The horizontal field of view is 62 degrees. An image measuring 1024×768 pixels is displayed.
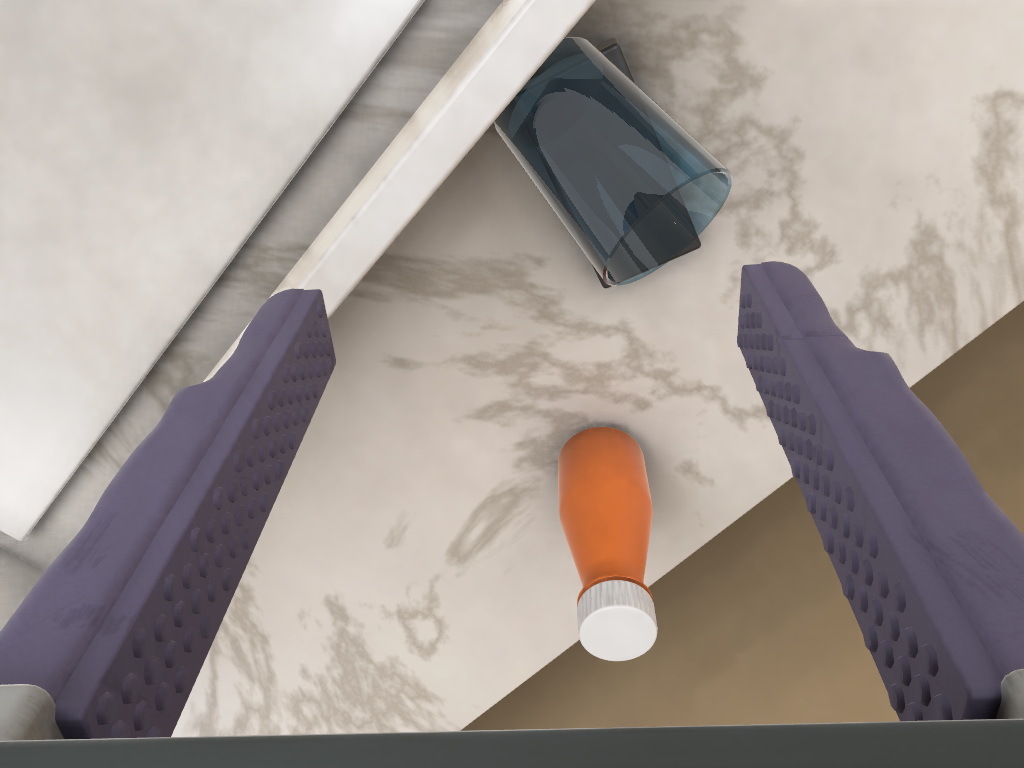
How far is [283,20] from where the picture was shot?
1.164 feet

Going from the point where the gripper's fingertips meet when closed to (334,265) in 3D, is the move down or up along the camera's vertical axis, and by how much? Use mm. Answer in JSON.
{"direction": "up", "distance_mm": 26}

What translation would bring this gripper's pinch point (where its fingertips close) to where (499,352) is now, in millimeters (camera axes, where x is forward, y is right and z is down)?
(277, -10, -3)

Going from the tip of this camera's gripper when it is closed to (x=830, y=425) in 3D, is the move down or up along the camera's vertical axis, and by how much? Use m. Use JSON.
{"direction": "down", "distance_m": 0.019}

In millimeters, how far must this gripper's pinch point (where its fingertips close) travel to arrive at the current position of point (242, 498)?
70

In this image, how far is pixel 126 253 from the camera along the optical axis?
41.0 centimetres

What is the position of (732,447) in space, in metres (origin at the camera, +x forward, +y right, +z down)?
(0.471, 0.122, 0.035)

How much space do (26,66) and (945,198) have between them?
41.7cm

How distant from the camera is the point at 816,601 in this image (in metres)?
0.576

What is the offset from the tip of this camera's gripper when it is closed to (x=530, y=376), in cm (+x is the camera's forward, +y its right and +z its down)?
(28.4, 0.6, 1.0)

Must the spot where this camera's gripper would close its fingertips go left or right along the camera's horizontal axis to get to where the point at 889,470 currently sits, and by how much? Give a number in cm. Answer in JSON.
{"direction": "right", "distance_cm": 4.1}

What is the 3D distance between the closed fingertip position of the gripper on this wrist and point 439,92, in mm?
178

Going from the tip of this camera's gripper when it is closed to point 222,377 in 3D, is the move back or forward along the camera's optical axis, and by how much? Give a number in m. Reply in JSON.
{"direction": "back", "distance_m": 0.033}

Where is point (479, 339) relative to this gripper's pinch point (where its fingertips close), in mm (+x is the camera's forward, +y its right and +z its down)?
(274, -21, -10)

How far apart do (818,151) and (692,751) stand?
0.375 m

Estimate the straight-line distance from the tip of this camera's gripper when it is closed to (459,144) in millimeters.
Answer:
113

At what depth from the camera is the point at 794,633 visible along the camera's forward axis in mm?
574

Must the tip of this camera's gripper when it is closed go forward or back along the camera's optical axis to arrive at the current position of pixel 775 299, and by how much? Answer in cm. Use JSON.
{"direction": "back", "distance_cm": 2.2}

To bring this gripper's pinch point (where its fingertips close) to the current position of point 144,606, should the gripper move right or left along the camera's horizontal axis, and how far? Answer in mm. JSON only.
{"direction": "left", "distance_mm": 44}

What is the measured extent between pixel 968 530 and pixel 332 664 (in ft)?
1.757
